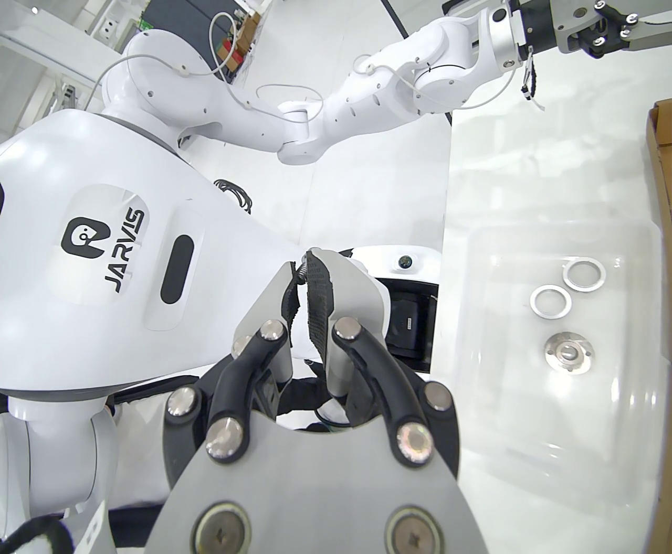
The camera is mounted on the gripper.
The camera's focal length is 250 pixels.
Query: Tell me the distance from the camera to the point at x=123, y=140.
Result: Approximately 0.235 m.
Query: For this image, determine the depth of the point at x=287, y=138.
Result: It's roughly 0.487 m from the lens.
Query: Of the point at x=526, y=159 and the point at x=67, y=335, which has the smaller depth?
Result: The point at x=67, y=335, it seems.
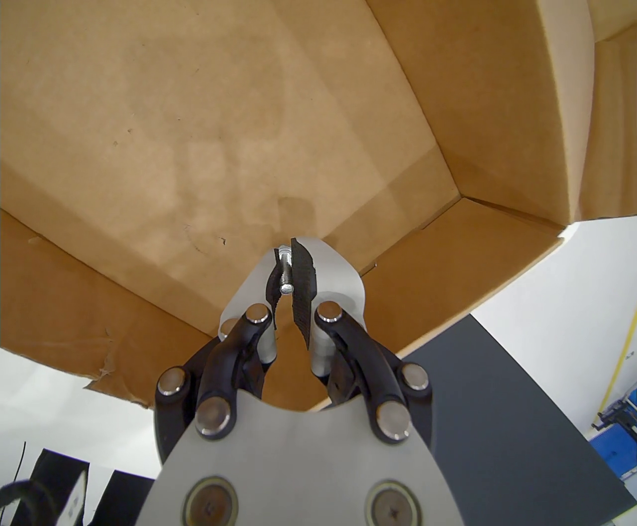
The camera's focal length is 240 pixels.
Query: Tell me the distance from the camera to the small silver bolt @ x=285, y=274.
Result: Approximately 0.125 m.
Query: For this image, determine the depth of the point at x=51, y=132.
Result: It's roughly 0.105 m from the lens.
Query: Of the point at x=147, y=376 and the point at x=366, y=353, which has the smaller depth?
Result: The point at x=366, y=353, it seems.
